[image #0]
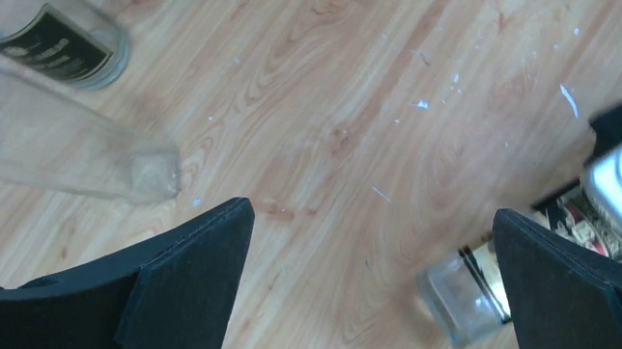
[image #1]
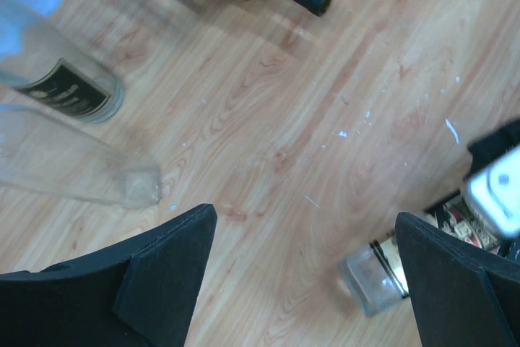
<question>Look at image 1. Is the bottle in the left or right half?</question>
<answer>Left</answer>
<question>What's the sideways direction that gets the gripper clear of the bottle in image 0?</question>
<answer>Right</answer>
